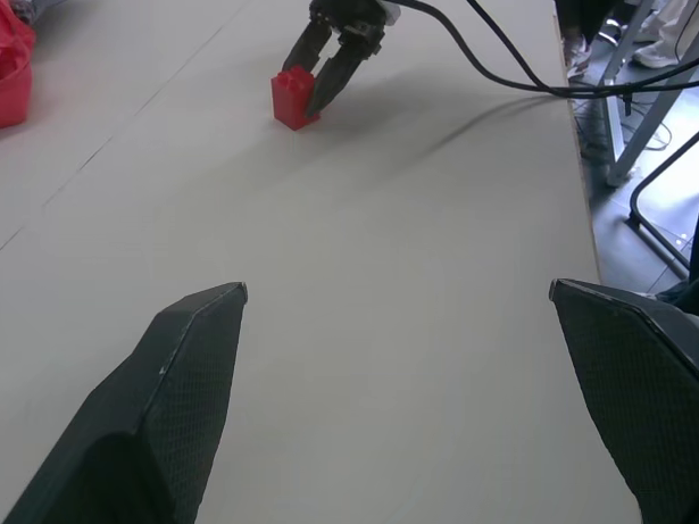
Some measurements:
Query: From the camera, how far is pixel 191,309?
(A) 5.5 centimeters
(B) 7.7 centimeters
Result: (B) 7.7 centimeters
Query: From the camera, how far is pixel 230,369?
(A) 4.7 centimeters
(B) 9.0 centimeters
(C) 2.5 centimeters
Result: (B) 9.0 centimeters
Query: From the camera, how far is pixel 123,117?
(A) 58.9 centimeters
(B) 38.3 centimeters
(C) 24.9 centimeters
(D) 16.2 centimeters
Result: (B) 38.3 centimeters
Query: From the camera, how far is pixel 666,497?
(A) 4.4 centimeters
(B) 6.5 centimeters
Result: (B) 6.5 centimeters
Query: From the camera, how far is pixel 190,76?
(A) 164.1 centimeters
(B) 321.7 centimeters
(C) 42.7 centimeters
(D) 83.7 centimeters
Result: (C) 42.7 centimeters
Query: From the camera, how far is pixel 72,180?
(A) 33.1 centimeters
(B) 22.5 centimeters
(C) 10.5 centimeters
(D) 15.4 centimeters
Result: (A) 33.1 centimeters
